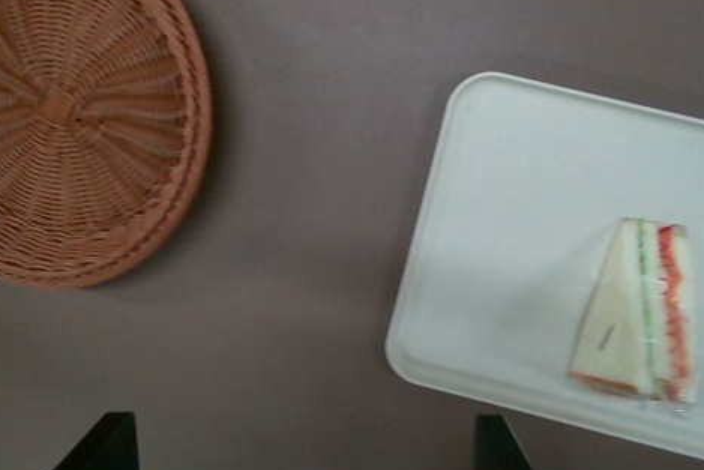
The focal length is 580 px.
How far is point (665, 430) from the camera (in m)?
0.490
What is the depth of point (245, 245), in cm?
50.8
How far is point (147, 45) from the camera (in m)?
0.472
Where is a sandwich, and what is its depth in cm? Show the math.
Location: (640, 311)
Endpoints: (588, 305), (692, 314)
Span in pixels = √((692 − 588)² + (314 − 305)²) = 104 px
Physical span ≈ 7.9 cm
Distance from the camera = focal length × physical span / span in pixels = 580 × 7.9 / 104 = 44.1 cm
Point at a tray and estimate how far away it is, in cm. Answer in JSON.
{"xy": [515, 197], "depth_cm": 47.4}
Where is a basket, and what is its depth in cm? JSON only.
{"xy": [38, 92], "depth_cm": 49.2}
